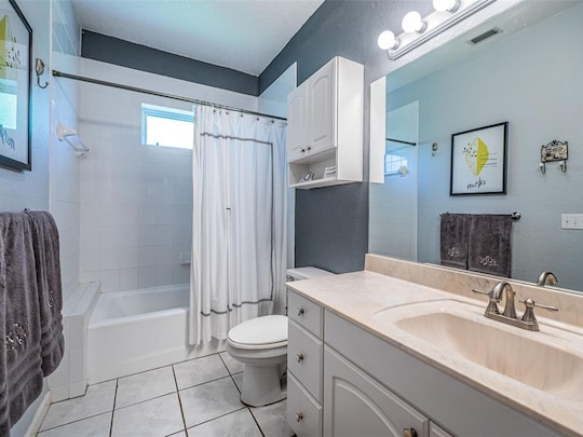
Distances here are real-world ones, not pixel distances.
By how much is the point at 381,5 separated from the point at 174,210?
235 cm

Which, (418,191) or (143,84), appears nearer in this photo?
(418,191)

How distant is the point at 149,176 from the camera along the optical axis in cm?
264

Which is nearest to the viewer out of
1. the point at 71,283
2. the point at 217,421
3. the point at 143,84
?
the point at 217,421

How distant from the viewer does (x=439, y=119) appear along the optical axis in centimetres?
126

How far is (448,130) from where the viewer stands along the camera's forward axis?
123 cm

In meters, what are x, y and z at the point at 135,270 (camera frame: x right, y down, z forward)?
(-1.46, 0.49, 2.58)

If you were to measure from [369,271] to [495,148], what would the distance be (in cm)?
86

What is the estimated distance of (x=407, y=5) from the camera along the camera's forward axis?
1.40 m

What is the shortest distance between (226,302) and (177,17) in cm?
229

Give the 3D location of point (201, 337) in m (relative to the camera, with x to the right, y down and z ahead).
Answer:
(-0.70, 0.92, 2.14)

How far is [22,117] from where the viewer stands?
46.0 inches

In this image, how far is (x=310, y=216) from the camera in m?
2.23

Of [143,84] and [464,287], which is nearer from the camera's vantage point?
[464,287]

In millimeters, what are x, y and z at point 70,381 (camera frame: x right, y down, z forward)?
(-1329, 982, 1662)

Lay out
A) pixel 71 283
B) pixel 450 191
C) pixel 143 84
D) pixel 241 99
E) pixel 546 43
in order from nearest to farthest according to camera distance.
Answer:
pixel 546 43, pixel 450 191, pixel 71 283, pixel 143 84, pixel 241 99

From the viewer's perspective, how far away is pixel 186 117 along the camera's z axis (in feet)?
9.24

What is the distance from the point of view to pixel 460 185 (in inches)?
46.6

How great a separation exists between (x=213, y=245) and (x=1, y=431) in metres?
1.42

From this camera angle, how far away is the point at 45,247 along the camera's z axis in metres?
1.15

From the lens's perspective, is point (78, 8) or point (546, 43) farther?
point (78, 8)

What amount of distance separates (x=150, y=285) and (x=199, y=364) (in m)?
1.00

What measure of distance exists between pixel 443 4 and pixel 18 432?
2623 millimetres
